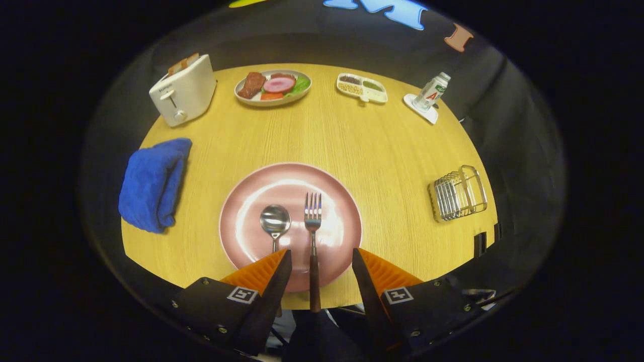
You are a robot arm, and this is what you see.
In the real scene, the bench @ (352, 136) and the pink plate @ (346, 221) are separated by 20.7 cm, point to point.
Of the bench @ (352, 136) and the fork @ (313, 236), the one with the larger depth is the bench.
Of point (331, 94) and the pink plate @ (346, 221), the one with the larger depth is point (331, 94).
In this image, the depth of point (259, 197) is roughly 23.4 cm.
